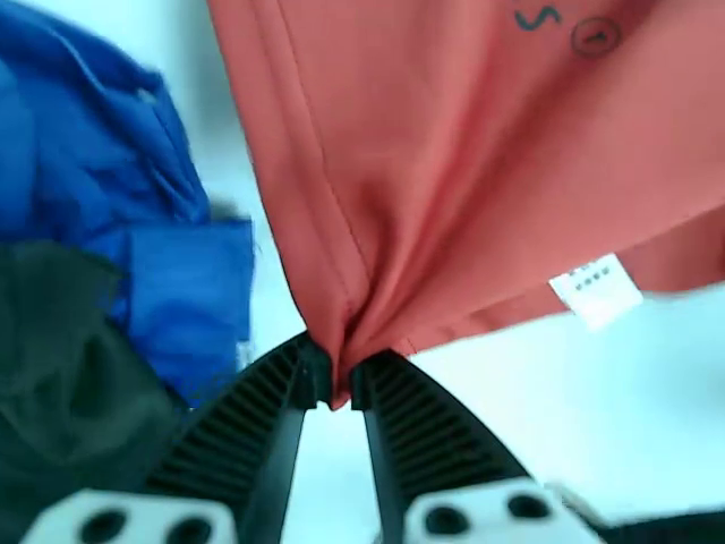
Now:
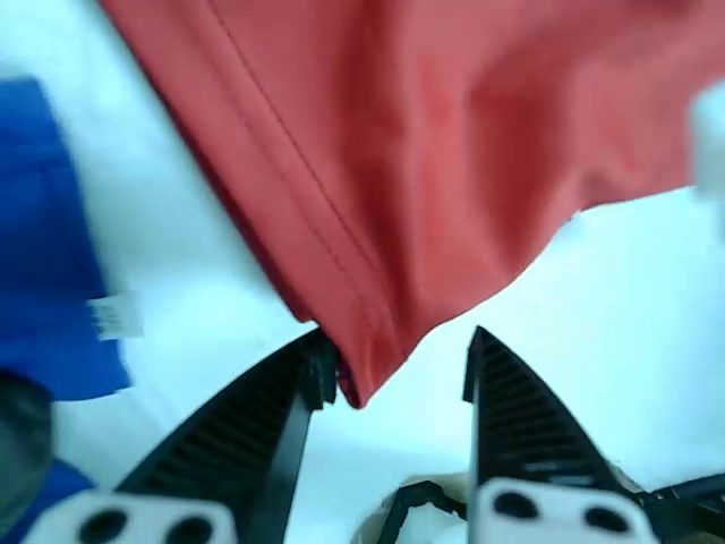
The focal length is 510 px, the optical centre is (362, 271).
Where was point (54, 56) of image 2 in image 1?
[250, 202]
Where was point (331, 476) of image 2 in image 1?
[363, 493]
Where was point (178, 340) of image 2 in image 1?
hidden
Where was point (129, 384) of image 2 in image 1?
hidden
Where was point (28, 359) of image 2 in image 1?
[182, 383]
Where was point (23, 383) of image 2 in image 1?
[176, 399]
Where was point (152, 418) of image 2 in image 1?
hidden
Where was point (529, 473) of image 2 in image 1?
on the gripper
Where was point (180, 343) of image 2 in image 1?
hidden
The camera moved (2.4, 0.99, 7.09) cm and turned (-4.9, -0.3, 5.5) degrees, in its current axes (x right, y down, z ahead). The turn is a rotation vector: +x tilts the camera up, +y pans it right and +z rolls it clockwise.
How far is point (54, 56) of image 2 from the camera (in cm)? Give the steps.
Same point in image 1: (250, 202)
Lens distortion: small
With the camera's turn undone = (250, 202) rotated by (4.9, 0.3, -5.5) degrees = (243, 168)
Parallax in x = 243 - 54 = 189 px
Pixels from centre = 243 - 362 = -119 px
Depth = (focal length * move right - pixels from centre * move ahead) / parallax = (510 * 2.4 - (-119) * 7.09) / 189 = (1224 - (-843.71)) / 189 = 2067.71 / 189 = 10.9 cm
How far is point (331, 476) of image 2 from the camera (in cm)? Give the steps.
Same point in image 1: (363, 493)
Lens distortion: small
With the camera's turn undone = (363, 493) rotated by (4.9, 0.3, -5.5) degrees = (384, 442)
Parallax in x = 384 - 331 = 53 px
Pixels from centre = 384 - 362 = 22 px
Depth = (focal length * move right - pixels from centre * move ahead) / parallax = (510 * 2.4 - 22 * 7.09) / 53 = (1224 - 155.98) / 53 = 1068.02 / 53 = 20.2 cm
